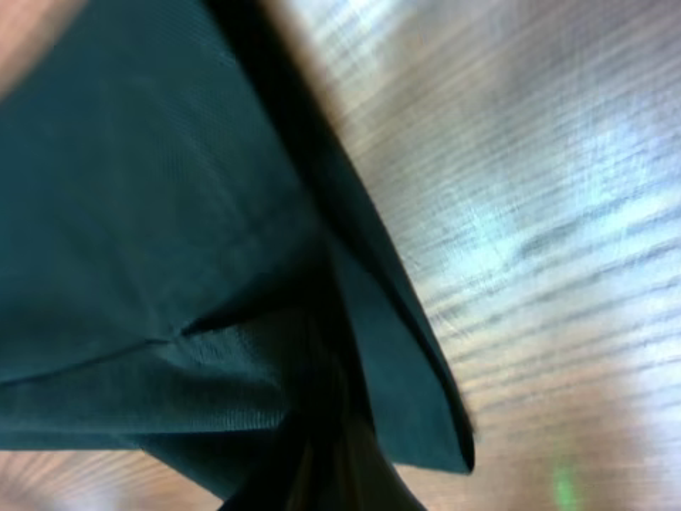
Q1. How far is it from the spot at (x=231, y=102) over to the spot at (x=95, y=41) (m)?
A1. About 0.040 m, straight-line.

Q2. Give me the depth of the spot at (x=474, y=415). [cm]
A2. Somewhere near 19.0 cm.

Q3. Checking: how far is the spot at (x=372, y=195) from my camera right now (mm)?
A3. It's about 134 mm away.

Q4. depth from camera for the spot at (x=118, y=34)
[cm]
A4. 11.7 cm from the camera.

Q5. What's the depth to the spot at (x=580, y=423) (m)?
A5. 0.177 m from the camera.

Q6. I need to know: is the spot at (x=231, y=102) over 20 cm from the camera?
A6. no

